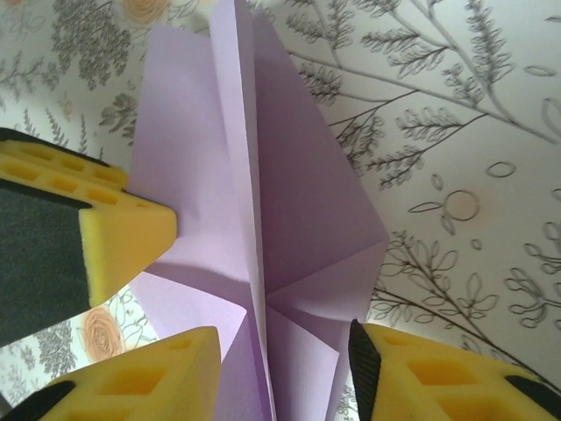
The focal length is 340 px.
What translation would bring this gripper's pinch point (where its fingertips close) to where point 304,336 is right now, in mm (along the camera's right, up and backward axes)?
(6, -9, -27)

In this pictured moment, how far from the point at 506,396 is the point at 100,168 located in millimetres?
144

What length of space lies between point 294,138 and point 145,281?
0.304 feet

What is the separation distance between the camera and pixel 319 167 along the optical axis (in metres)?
0.118

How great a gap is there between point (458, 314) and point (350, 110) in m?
0.072

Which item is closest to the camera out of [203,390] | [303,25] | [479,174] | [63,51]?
[203,390]

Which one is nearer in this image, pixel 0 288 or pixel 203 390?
pixel 203 390

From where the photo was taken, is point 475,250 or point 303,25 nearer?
point 475,250

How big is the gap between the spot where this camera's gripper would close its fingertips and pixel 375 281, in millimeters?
37

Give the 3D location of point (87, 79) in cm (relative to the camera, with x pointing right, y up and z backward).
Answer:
(-11.3, 7.5, -19.5)

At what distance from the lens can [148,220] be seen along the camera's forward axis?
0.397ft

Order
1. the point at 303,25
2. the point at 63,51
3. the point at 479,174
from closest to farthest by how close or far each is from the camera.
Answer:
the point at 479,174 → the point at 303,25 → the point at 63,51

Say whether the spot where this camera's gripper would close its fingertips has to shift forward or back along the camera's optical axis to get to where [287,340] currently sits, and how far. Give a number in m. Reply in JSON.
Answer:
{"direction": "forward", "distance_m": 0.028}

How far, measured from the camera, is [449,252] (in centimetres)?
10.1

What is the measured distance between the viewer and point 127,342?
0.187m

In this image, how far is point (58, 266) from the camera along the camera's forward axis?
10.2cm

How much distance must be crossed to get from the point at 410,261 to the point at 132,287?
0.121 metres

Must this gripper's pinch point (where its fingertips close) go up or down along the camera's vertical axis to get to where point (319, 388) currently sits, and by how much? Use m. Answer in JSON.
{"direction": "down", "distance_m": 0.026}

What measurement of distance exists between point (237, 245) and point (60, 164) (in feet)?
0.237

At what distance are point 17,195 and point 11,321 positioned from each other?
4.1 cm

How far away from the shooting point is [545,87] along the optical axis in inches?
3.44

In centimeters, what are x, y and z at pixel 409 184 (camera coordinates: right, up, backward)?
(3.9, 0.8, -10.6)

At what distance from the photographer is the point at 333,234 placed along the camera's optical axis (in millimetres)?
117

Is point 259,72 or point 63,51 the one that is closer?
point 259,72

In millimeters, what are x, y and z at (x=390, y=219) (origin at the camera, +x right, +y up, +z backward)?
(34, -3, -110)

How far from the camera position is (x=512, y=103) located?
0.091 metres

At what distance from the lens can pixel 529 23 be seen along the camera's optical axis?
0.089 m
